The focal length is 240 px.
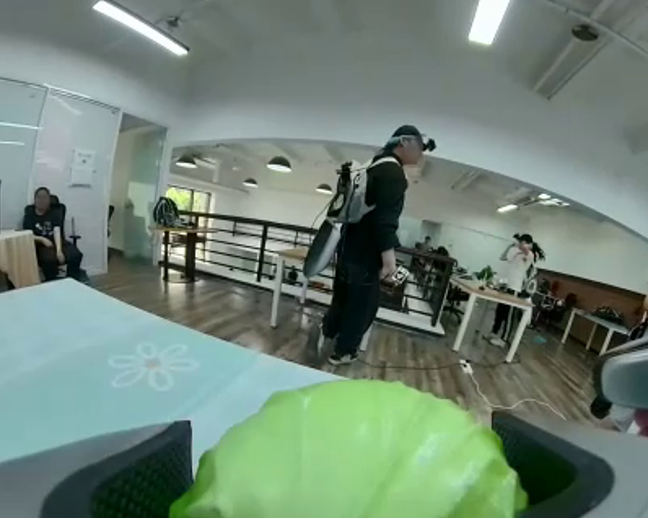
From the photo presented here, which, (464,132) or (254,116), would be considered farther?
(254,116)

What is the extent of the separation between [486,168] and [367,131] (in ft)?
4.692

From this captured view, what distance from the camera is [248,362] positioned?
0.425 meters

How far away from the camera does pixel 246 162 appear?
5437 mm

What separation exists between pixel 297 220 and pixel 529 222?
206.17 inches

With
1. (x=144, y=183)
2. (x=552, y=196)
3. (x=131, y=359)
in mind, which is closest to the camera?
(x=131, y=359)

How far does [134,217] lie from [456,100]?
15.739 ft

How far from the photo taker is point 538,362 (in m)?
2.307

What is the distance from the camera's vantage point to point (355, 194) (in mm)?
1445

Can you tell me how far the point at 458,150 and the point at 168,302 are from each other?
3.587 metres

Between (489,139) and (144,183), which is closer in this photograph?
(489,139)

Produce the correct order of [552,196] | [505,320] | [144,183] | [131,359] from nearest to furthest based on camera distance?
1. [131,359]
2. [552,196]
3. [505,320]
4. [144,183]

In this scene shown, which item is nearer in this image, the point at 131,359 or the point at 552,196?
the point at 131,359

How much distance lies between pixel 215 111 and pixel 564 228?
23.356ft

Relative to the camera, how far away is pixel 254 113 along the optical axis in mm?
3137

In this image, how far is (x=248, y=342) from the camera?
1878 millimetres

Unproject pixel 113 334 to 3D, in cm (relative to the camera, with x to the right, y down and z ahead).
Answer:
(-44.1, 13.7, 40.9)

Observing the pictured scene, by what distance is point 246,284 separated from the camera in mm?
3493

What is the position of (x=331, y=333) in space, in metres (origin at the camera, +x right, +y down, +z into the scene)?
(0.053, 0.565, 1.809)

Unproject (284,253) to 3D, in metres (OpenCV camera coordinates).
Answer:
(-0.359, -0.055, 2.219)

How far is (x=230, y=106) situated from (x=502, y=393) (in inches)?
182.46

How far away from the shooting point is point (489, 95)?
2376 millimetres

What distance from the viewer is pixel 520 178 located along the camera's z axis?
2362 millimetres
